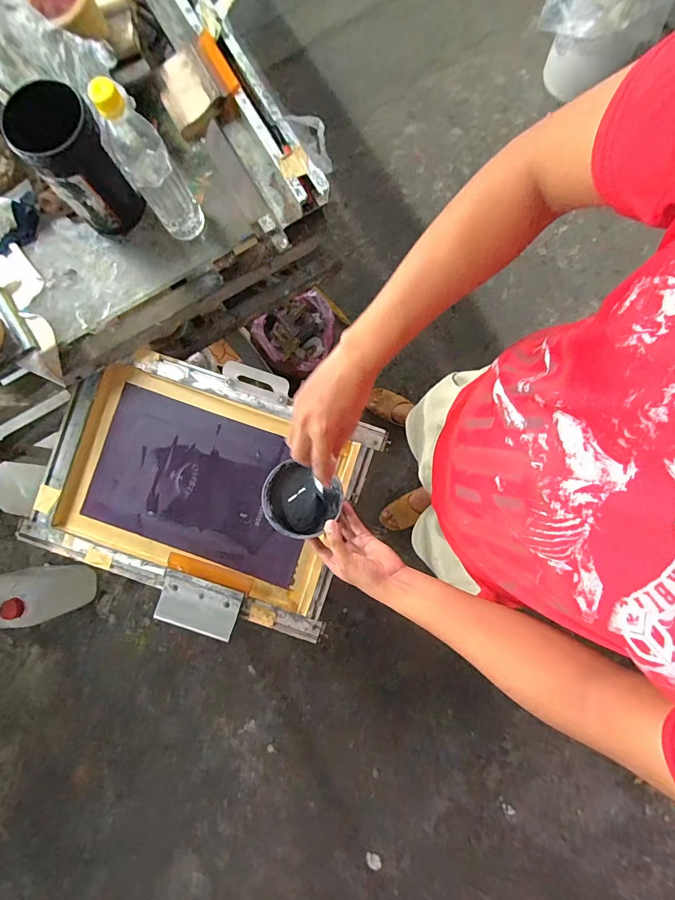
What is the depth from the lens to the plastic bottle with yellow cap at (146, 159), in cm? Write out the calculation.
Opposite edges: (91, 79), (197, 237)
Physical span across the view ~ 25.4 cm
Apparent span = sqrt((197 - 91)**2 + (237 - 79)**2) = 190 px
Focal length ~ 400 px
Depth = focal length * physical span / apparent span = 400 * 25.4 / 190 = 53.5 cm
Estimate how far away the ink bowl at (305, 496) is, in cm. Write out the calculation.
Opposite edges: (260, 499), (343, 499)
Physical span across the view ~ 12.1 cm
Apparent span = 343 - 260 = 83 px
Depth = focal length * physical span / apparent span = 400 * 12.1 / 83 = 58.3 cm
